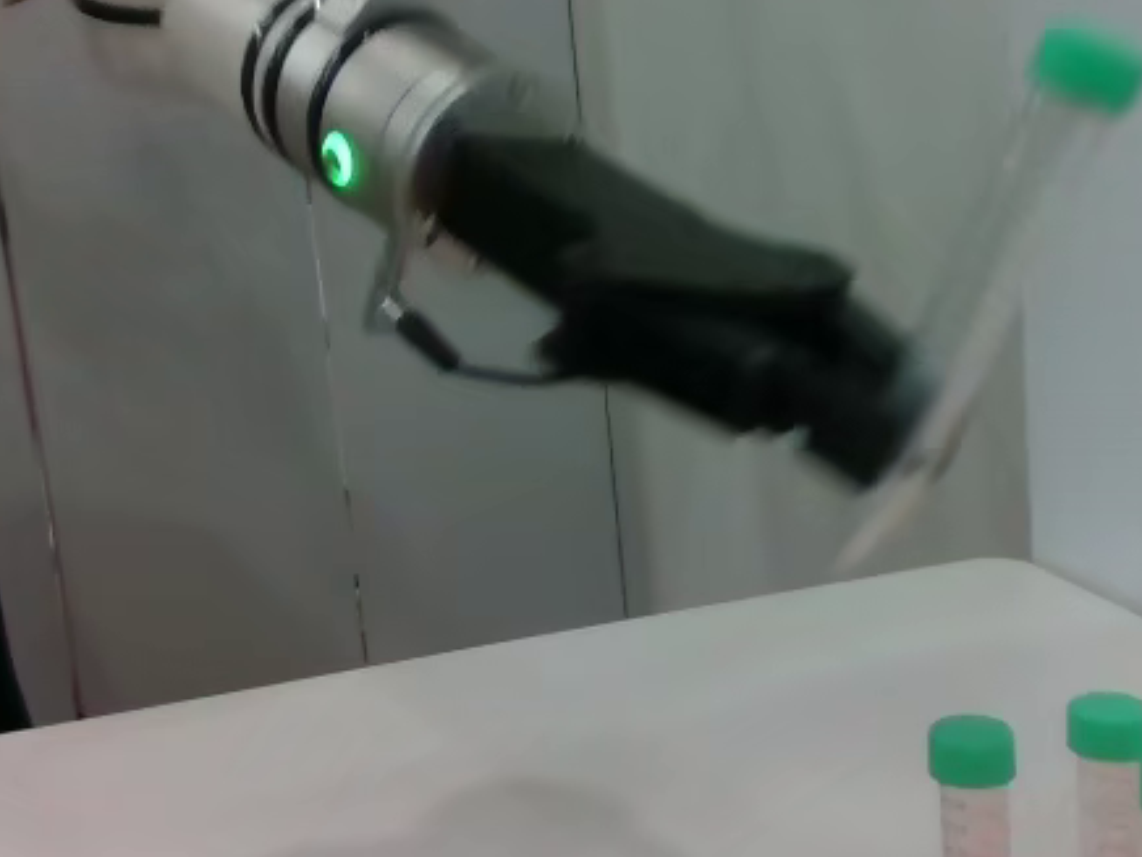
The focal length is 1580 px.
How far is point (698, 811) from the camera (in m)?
0.660
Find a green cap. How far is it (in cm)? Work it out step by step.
Pixel: (975, 756)
Endpoints: (931, 752), (1014, 752)
Size in pixels = 1014 − 931 = 83 px
Actual size ≈ 2.1 cm
Depth = focal length × actual size / size in pixels = 1580 × 2.1 / 83 = 40.0 cm
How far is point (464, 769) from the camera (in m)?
0.714
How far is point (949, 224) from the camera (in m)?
1.337
